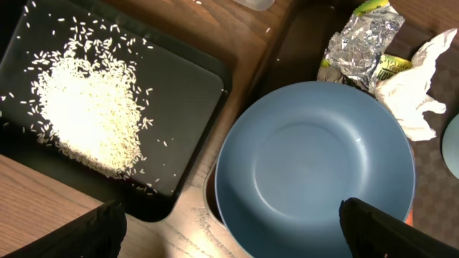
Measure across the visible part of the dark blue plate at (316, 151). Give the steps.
Real span: about 19.7 cm
Edge pixels: (216, 169), (414, 169)
Span in the image = 414 - 216 = 198 px
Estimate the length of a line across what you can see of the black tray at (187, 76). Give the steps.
Real span: about 19.8 cm
Edge pixels: (54, 178), (129, 17)
Span in the image = sqrt((129 - 54)^2 + (178 - 17)^2) = 178 px
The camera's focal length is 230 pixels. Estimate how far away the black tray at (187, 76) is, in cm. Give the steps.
Distance from the camera = focal length * real span / span in the image = 230 * 19.8 / 178 = 25.6 cm
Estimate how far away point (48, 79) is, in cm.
27.1
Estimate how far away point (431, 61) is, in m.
0.246
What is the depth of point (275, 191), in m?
0.281
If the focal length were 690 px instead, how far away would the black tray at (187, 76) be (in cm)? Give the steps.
Distance from the camera = focal length * real span / span in the image = 690 * 19.8 / 178 = 76.8 cm
